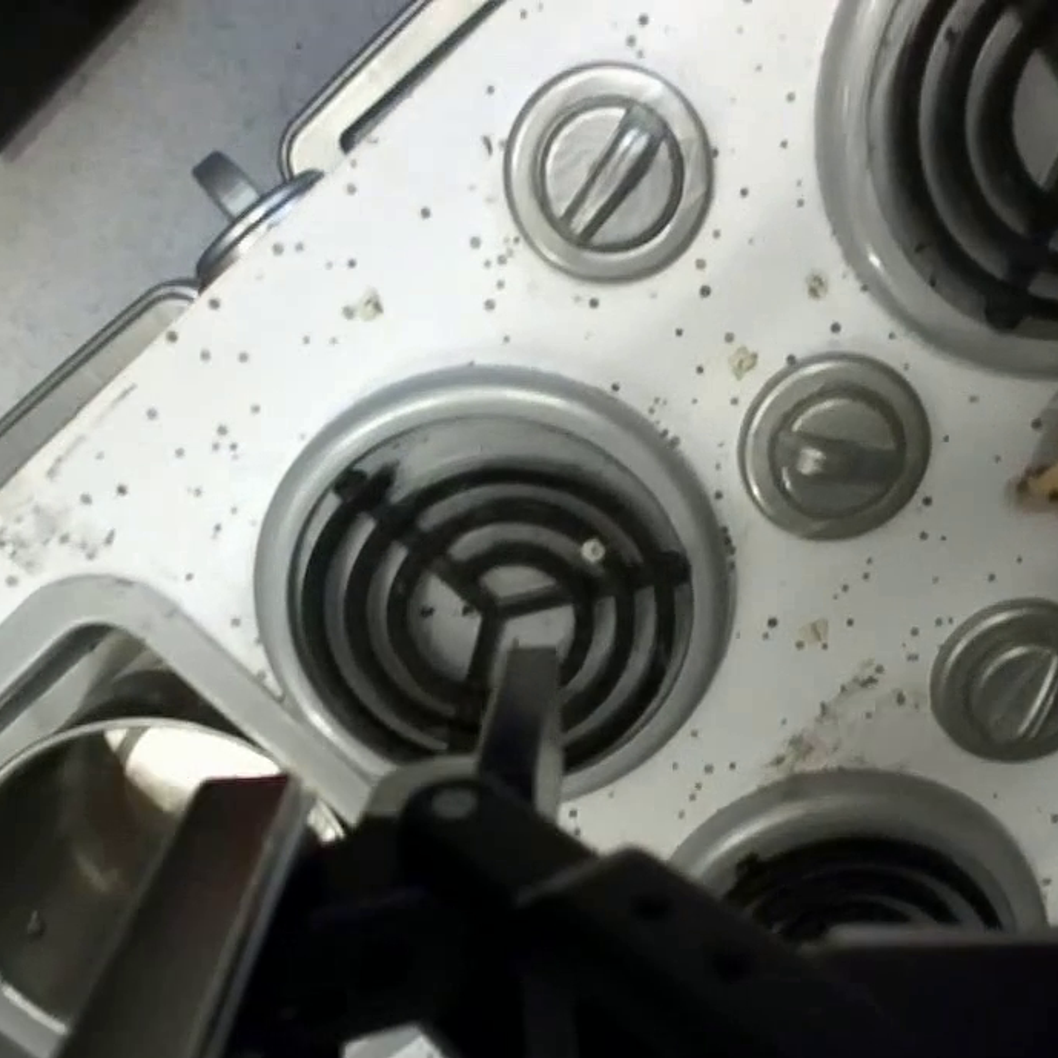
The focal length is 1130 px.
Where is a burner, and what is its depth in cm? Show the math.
Pixel: (490, 516)
Edges: (258, 553), (730, 600)
Apparent size = √((730 - 258)² + (600 - 553)²) = 474 px
Actual size ≈ 13.2 cm
Depth = focal length × actual size / apparent size = 1130 × 13.2 / 474 = 31.5 cm
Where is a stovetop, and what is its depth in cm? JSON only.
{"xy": [395, 289], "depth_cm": 29.7}
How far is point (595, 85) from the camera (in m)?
0.282
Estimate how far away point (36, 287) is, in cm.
84.6
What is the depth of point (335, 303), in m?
0.297
